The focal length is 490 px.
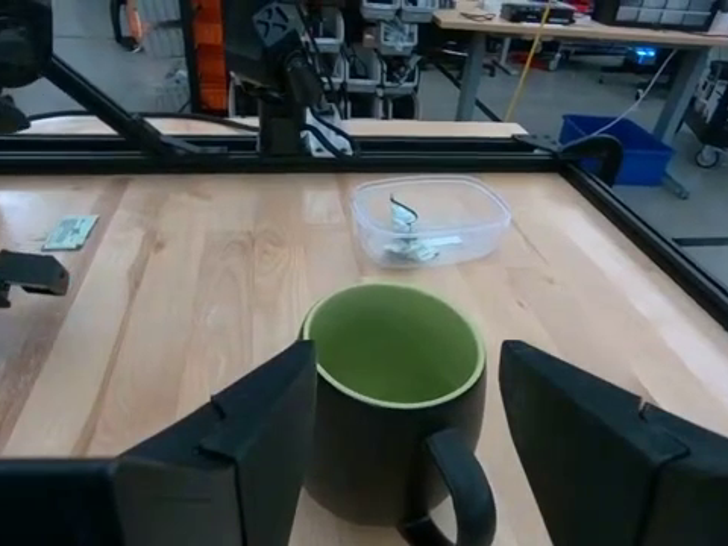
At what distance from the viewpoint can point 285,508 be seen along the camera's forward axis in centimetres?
8.0

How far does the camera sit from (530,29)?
6.850ft

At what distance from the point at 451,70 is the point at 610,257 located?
11.037ft

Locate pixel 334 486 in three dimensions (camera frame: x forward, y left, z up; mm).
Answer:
(226, 14, -99)

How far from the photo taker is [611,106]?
3.687 m

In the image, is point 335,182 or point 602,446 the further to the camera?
point 335,182

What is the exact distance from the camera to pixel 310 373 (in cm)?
9.2

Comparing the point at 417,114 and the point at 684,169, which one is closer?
the point at 417,114

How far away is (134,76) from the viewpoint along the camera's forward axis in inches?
125.02

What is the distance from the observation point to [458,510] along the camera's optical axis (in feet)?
0.625

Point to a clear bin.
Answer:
[431,220]

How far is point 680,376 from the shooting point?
0.367 metres

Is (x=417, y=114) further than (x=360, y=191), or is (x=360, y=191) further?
(x=417, y=114)

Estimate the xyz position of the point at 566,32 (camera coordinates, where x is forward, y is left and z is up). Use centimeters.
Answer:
(212.3, -87.9, 104.3)

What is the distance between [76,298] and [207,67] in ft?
7.458

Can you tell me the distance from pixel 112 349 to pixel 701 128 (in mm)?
4186

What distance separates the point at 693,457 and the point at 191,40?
2621mm

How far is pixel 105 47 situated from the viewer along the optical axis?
12.196 feet
